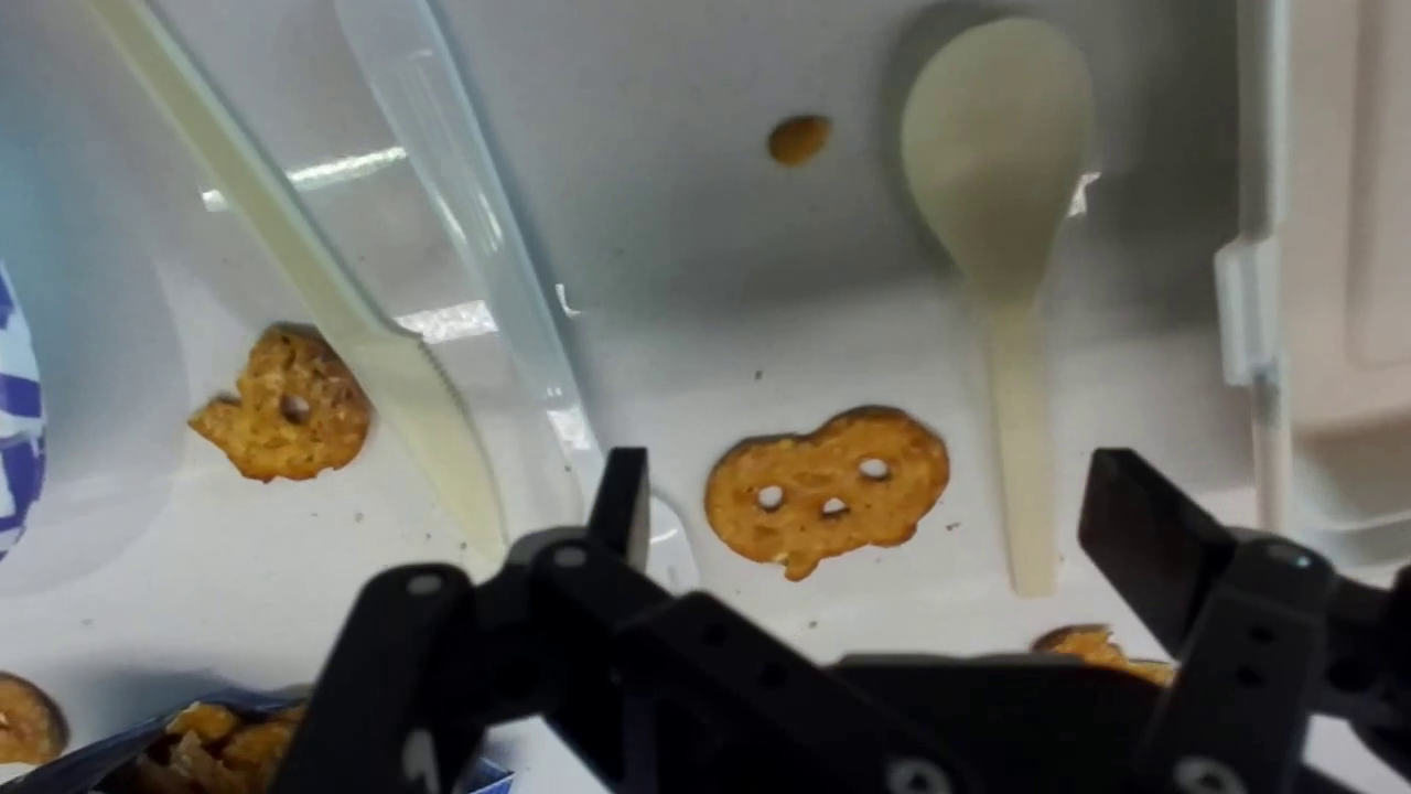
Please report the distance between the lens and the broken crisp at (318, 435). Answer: 188mm.
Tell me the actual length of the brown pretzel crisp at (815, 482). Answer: 61mm.
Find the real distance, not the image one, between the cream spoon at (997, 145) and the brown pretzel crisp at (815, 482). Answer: 88mm.
